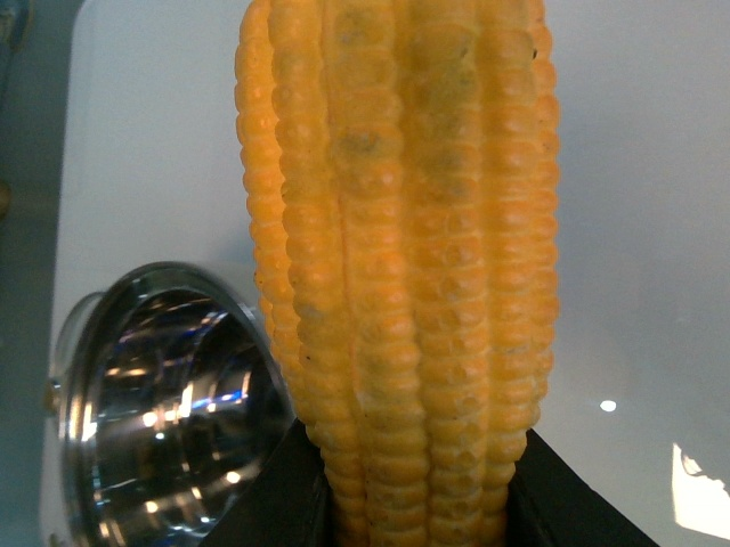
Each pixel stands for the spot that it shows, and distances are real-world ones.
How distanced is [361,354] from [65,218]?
27.12 inches

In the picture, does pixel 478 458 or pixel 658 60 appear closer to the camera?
pixel 478 458

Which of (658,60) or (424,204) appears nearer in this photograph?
(424,204)

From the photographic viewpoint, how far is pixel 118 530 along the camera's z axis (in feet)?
1.029

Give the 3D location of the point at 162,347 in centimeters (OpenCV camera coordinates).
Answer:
(-15.8, 5.3, 35.3)

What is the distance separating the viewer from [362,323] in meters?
0.063

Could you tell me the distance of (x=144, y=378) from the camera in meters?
0.349

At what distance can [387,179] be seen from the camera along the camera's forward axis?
0.198 ft

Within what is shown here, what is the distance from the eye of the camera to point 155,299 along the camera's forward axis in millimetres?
303

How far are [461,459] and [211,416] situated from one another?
13.78 inches

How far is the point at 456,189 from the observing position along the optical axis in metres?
0.060

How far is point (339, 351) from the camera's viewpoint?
65mm

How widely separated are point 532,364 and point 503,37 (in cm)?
4.6

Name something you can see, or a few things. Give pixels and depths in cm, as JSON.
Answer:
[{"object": "corn", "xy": [400, 263], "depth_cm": 6.2}, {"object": "pot", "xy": [81, 386], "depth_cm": 32.7}]

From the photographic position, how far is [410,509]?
6.6 cm

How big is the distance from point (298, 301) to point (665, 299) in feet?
0.888

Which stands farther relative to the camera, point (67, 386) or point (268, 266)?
point (67, 386)

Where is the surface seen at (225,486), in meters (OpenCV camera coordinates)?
(-0.112, 0.165, 0.359)
